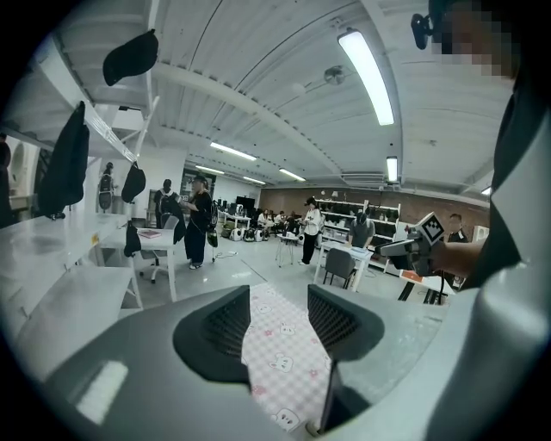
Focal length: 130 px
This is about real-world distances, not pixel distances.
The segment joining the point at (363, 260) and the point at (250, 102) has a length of 2.89 m.
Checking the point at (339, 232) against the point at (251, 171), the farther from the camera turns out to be the point at (251, 171).
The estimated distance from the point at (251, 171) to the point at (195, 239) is 4.07 m.
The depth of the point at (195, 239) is 1.94 m.
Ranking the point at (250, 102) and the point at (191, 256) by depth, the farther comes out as the point at (191, 256).
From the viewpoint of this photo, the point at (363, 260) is 1.61 m away.
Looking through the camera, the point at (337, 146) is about 2.55 m away.
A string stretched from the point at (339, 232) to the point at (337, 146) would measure 2.63 m.
